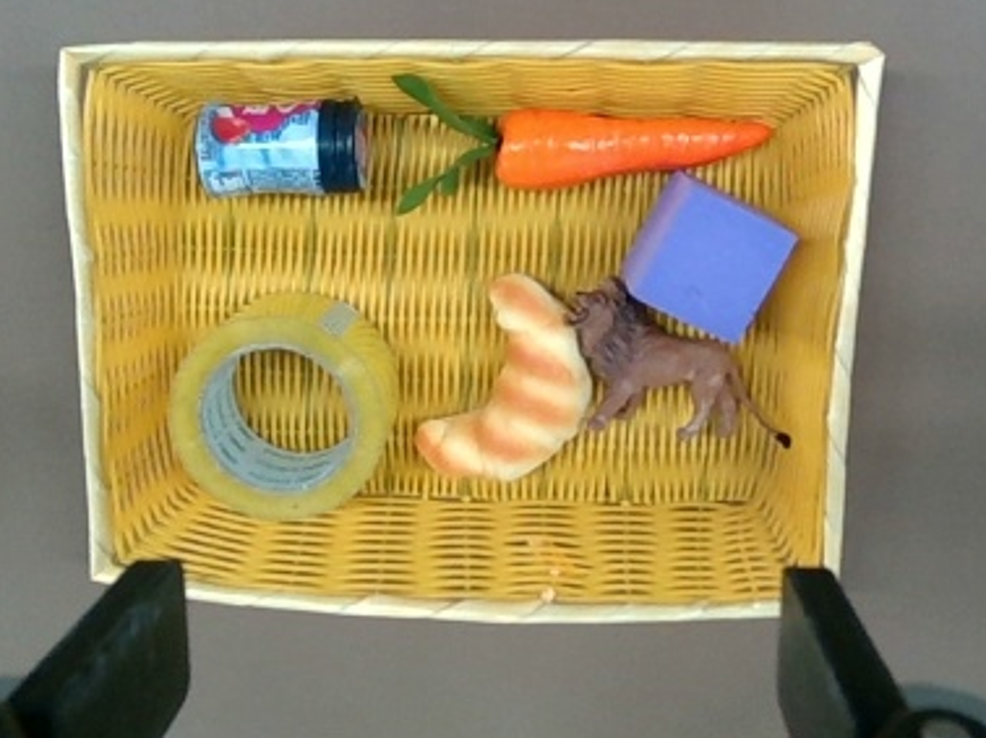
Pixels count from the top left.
### The small jar: lateral and vertical shift needed to align the TCP, in cm? A rough figure will do. Write numbers in words.
Twelve centimetres left, six centimetres up.

### Would you say the toy animal near [632, 350] is less than 20 centimetres from the gripper's fingertips?
No.

### By how much, and which way, is the yellow basket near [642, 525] off to the side of the gripper, in cm? A rough figure will do. Write numbers in words.
Six centimetres right.

### How far is the yellow basket in front of your fingers, counting only the gripper's forward direction, in cm? A rough figure will do. Write numbers in words.
Thirty-seven centimetres.

### how far is the hand from the purple block at the finger tips
Use cm. A rough figure will do. Write numbers in words.
Thirty-four centimetres.

### Determine if the end effector, advanced 20 centimetres along its pointing direction, would still be short of the small jar.
Yes.

### What move in the plane at right angles to the fingers makes the tool tip face the carrot near [538, 147] head-on, in cm? A rough figure will do. Write numbers in words.
Zero centimetres right, six centimetres up.

